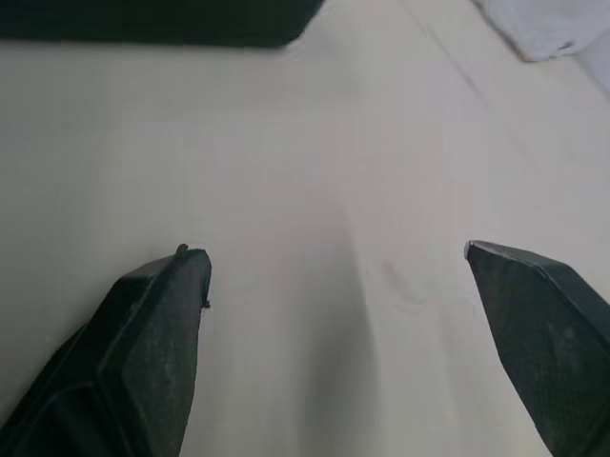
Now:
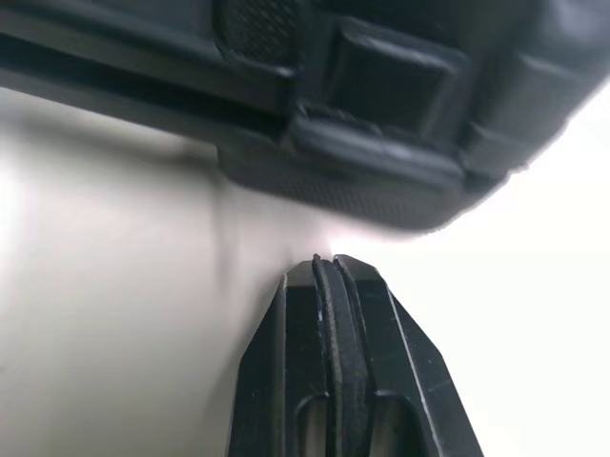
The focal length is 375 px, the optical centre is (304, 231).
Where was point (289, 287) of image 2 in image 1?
moved
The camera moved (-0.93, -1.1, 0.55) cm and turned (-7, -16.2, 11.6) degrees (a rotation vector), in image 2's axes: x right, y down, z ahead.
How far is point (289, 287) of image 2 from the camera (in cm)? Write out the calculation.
Same point in image 1: it moved, so can't triangulate
Estimated depth ≈ 7.2 cm
